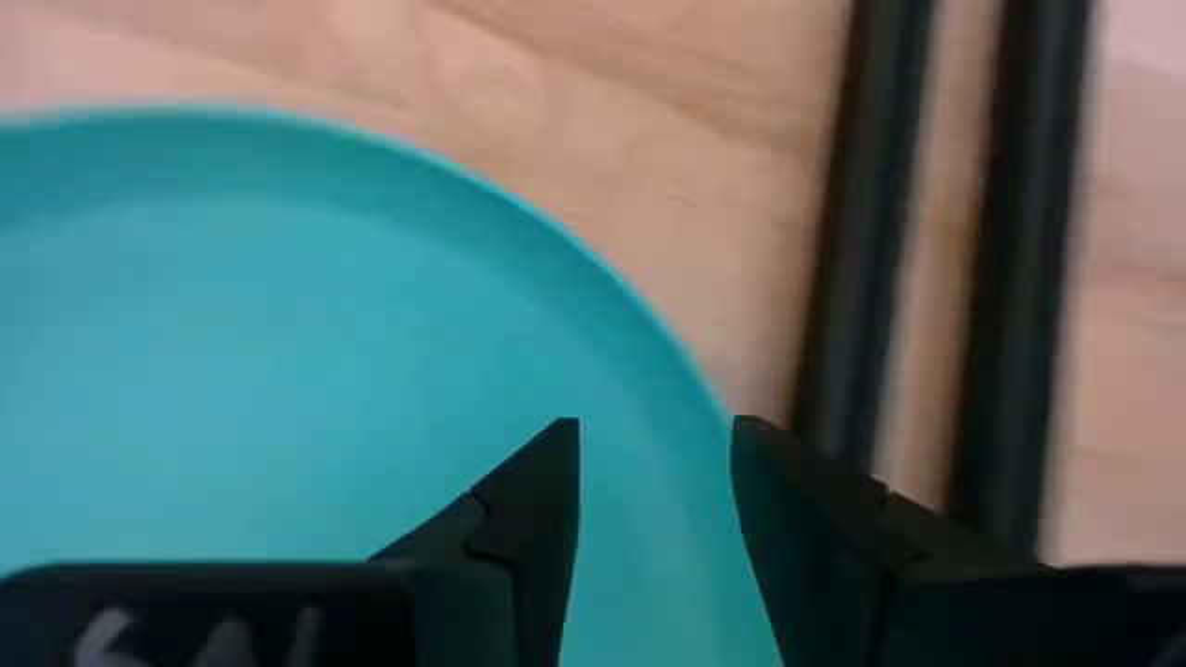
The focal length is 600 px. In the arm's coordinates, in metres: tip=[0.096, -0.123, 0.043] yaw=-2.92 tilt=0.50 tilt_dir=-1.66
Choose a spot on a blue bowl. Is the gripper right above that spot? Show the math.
Blue bowl: pixel (310, 323)
Where the gripper would land: (598, 426)
Error right in the image ≈ -0.077 m
Error up in the image ≈ 0.027 m
Image right, in the arm's axes = (cos(yaw), sin(yaw)) = (cos(-2.92), sin(-2.92)) = (-0.976, -0.220)
Image up, in the arm's axes = (-sin(yaw), cos(yaw)) = (0.220, -0.976)
Move = error right * image right + error up * image up = -0.077 * (-0.976, -0.220) + 0.027 * (0.220, -0.976) = (0.081, -0.009) m
Target = tip + move = (0.096, -0.123) + (0.081, -0.009) = (0.177, -0.132) m
Distance to move = sqrt(0.081^2 + (-0.009)^2) = 0.081 m
Lined up (within 0.02 m)? 0.081 >= 0.02, so no
